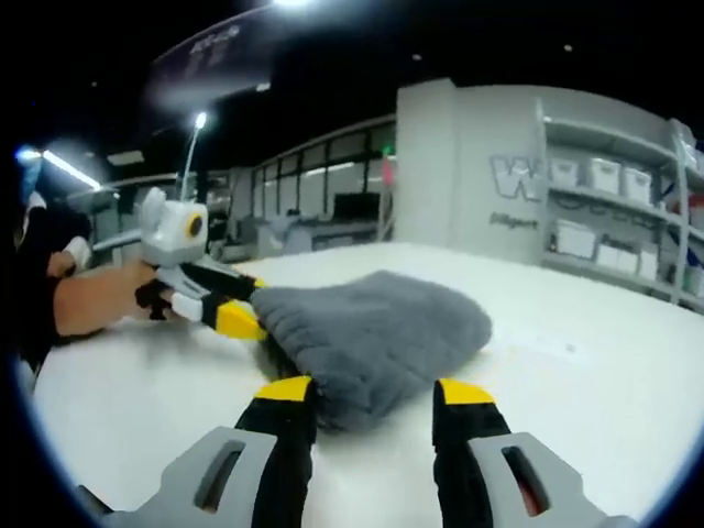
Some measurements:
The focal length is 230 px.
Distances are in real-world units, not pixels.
distance from pixel x=260, y=277 to pixel x=406, y=108 - 288cm
closer one (pixel x=260, y=277, pixel x=205, y=365) - pixel x=205, y=365
pixel x=389, y=150 depth from viewpoint - 322cm
pixel x=315, y=201 depth estimate - 443cm
